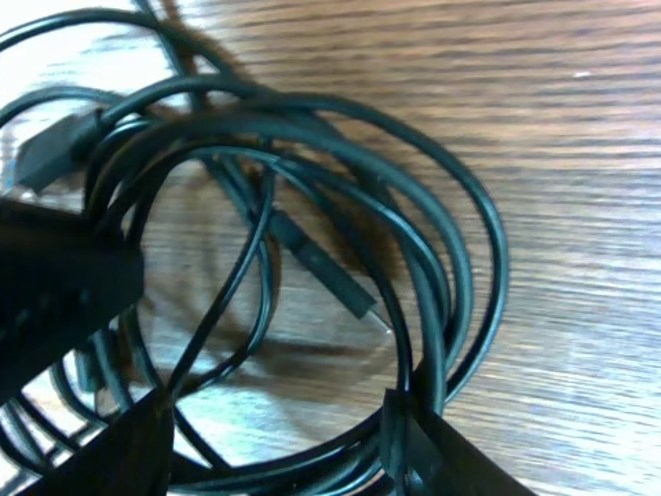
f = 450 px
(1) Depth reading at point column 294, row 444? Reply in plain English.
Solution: Estimated at 13.8 centimeters.
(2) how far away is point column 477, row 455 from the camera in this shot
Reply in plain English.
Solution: I'd estimate 6.8 centimeters.
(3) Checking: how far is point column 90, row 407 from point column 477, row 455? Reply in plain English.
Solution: I get 13.1 centimeters.
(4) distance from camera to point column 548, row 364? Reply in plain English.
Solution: Depth: 11.8 centimeters.
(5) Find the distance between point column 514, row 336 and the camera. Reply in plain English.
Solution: That's 11.8 centimeters.
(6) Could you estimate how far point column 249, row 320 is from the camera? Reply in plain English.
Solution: I'd estimate 13.1 centimeters.
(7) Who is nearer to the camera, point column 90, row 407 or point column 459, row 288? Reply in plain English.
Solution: It looks like point column 459, row 288 is nearer.
